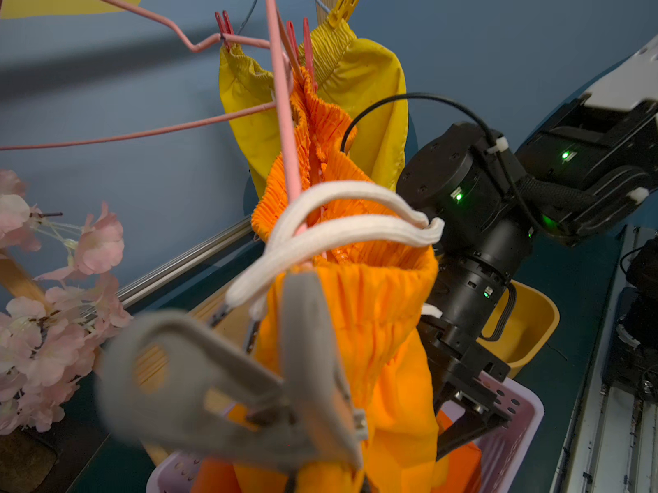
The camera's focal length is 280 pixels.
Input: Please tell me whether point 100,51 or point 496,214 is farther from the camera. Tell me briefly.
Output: Between point 100,51 and point 496,214, the more distant from the lens is point 100,51.
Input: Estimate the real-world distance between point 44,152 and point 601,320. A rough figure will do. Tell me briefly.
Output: The straight-line distance between point 44,152 and point 601,320 is 91 centimetres.
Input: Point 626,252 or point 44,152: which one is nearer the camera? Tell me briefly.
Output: Of the two, point 626,252 and point 44,152, the one nearest the camera is point 44,152.
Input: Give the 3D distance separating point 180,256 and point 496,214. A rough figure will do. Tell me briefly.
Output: The real-world distance between point 180,256 and point 496,214 is approximately 63 centimetres.
